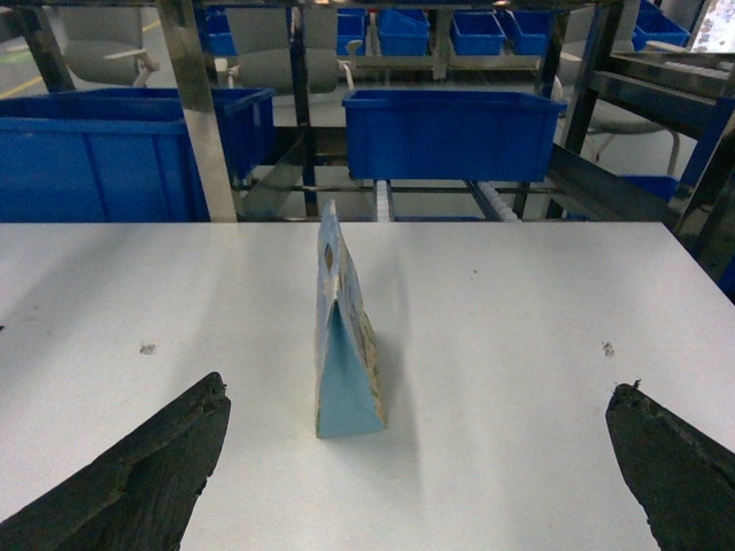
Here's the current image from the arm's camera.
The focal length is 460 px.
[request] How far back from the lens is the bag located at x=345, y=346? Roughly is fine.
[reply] 12 in
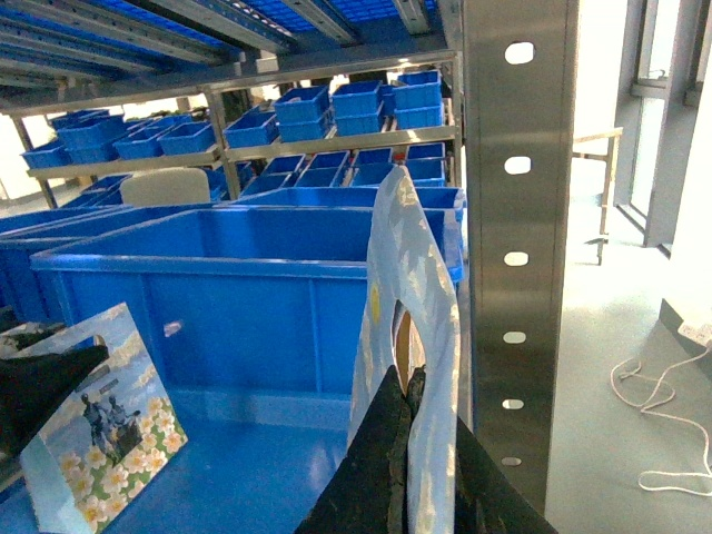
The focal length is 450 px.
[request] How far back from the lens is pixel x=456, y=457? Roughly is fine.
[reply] 3 in
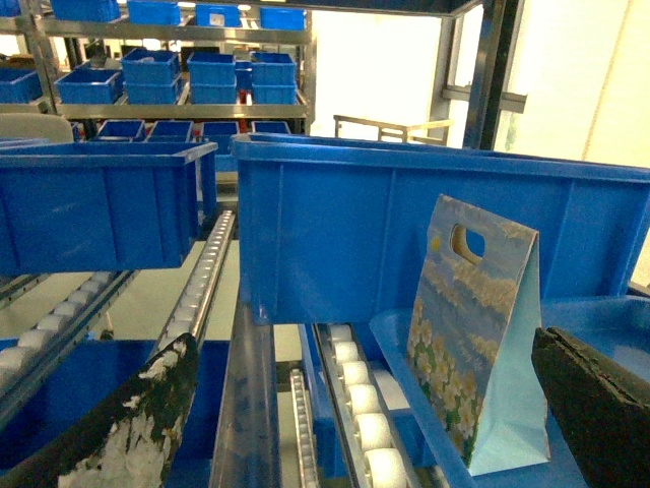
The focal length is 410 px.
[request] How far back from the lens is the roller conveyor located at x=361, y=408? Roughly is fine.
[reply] 13 in
